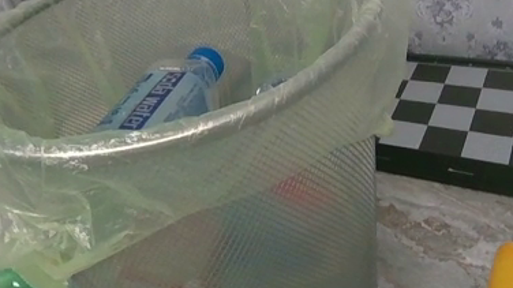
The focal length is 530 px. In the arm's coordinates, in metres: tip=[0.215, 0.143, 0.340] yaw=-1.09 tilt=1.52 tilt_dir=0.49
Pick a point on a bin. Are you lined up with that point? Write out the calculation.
Bin: at (235, 208)
Where the gripper would land if it went straight down: below the image
Gap right in the image ~ -0.018 m
Gap up in the image ~ 0.123 m
Image right, in the arm's axes = (cos(yaw), sin(yaw)) = (cos(-1.09), sin(-1.09)) = (0.462, -0.887)
Image up, in the arm's axes = (-sin(yaw), cos(yaw)) = (0.887, 0.462)
Move = gap right * image right + gap up * image up = -0.018 * (0.462, -0.887) + 0.123 * (0.887, 0.462) = (0.101, 0.073) m
Target = tip + move = (0.215, 0.143) + (0.101, 0.073) = (0.316, 0.216) m
Length of the move = sqrt(0.101**2 + 0.073**2) = 0.125 m
Lined up (within 0.02 m)? 0.125 >= 0.02, so no
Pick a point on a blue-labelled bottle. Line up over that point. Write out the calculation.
Blue-labelled bottle: at (160, 92)
Where the gripper would land if it went straight down: below the image
Gap right in the image ~ -0.072 m
Gap up in the image ~ 0.263 m
Image right, in the arm's axes = (cos(yaw), sin(yaw)) = (cos(-1.09), sin(-1.09)) = (0.462, -0.887)
Image up, in the arm's axes = (-sin(yaw), cos(yaw)) = (0.887, 0.462)
Move = gap right * image right + gap up * image up = -0.072 * (0.462, -0.887) + 0.263 * (0.887, 0.462) = (0.200, 0.185) m
Target = tip + move = (0.215, 0.143) + (0.200, 0.185) = (0.415, 0.328) m
Length of the move = sqrt(0.200**2 + 0.185**2) = 0.272 m
Lined up before moving (within 0.02 m)? 0.272 >= 0.02, so no
